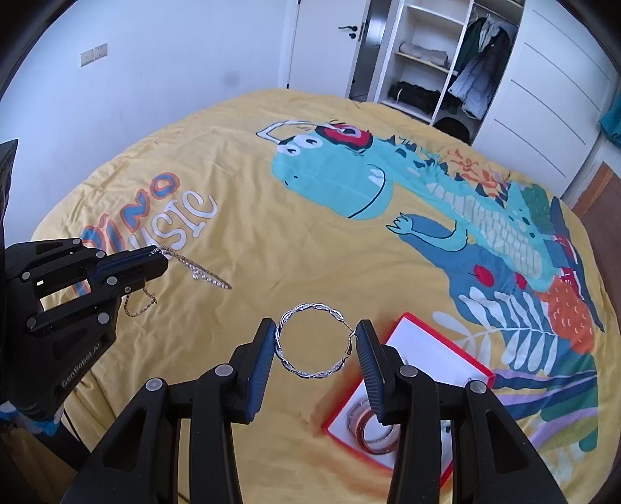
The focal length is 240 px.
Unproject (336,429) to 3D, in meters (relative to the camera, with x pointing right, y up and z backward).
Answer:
(0.027, -0.217, -0.260)

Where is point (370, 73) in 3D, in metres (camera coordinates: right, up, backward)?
(0.442, 1.537, -1.436)

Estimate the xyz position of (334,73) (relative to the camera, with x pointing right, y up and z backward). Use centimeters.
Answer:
(14.4, 148.5, -141.8)

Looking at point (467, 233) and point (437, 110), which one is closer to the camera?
point (467, 233)

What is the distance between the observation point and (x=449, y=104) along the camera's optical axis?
3.508ft

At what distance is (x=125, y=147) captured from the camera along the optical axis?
103.5 cm

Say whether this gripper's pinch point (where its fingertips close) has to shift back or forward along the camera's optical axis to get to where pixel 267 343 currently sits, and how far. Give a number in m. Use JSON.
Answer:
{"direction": "back", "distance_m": 0.029}

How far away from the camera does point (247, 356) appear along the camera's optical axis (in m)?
0.088

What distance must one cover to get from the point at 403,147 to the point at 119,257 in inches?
32.01

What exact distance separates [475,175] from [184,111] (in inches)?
71.94

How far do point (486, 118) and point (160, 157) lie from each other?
1.564 meters

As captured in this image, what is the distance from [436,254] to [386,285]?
146 mm

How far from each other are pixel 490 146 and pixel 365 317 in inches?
55.20

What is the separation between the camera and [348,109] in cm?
87.9

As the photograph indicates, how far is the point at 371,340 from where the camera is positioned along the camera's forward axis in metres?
0.097

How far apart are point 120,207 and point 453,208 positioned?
2.763ft

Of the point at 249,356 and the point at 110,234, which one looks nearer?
the point at 249,356

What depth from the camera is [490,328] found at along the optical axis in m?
0.356

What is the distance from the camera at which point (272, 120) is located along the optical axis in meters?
0.730

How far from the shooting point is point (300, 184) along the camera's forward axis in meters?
0.521

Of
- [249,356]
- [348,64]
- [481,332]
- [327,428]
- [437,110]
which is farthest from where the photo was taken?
[348,64]

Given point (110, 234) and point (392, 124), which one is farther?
point (392, 124)

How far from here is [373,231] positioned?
0.462 metres

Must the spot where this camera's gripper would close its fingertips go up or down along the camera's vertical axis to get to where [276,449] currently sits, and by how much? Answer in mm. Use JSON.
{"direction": "down", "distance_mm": 196}

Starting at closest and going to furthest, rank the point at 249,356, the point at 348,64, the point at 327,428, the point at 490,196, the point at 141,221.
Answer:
the point at 249,356 < the point at 327,428 < the point at 141,221 < the point at 490,196 < the point at 348,64

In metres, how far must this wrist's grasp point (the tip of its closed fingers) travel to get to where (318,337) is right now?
0.215

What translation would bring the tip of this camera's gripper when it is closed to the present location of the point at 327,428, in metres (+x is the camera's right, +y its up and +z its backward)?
(0.013, -0.161, -0.109)
